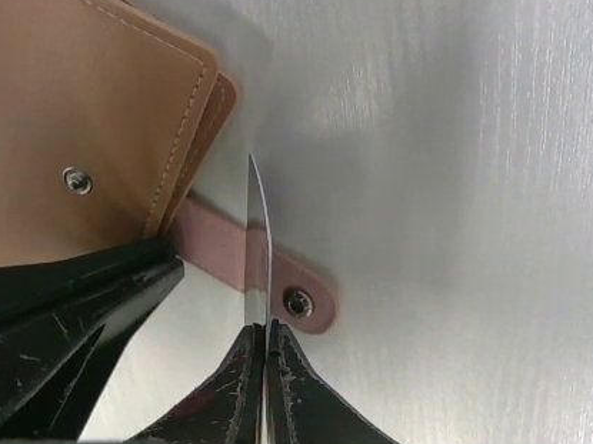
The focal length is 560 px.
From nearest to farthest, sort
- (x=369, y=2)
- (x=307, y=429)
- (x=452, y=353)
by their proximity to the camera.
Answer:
(x=307, y=429)
(x=369, y=2)
(x=452, y=353)

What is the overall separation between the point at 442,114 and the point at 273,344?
6.7 centimetres

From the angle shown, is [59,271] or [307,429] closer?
[307,429]

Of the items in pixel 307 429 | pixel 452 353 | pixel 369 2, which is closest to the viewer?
pixel 307 429

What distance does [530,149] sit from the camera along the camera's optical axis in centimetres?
13.2

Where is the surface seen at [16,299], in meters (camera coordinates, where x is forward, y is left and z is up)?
(0.124, 0.064, -0.017)

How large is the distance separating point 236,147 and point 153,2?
0.043 meters

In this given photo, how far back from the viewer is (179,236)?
173 millimetres

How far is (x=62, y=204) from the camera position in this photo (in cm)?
16.6

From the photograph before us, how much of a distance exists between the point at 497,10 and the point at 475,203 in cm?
4.4

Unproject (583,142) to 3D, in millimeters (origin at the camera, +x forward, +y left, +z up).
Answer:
(127, -64, 18)

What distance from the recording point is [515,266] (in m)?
0.144

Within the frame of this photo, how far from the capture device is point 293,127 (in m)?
0.150

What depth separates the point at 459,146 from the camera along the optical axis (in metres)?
0.137

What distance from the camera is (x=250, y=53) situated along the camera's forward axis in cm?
14.6

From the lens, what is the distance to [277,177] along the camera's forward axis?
15.7 centimetres

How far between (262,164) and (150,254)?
0.041 meters

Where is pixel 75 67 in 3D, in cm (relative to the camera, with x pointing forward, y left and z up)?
(14.5, 5.7, 4.0)

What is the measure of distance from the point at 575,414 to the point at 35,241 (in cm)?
16.9

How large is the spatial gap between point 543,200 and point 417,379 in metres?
0.066

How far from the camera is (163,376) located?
0.207 metres

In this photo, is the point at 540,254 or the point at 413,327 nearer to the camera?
the point at 540,254

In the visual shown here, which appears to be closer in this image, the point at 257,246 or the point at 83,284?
the point at 83,284
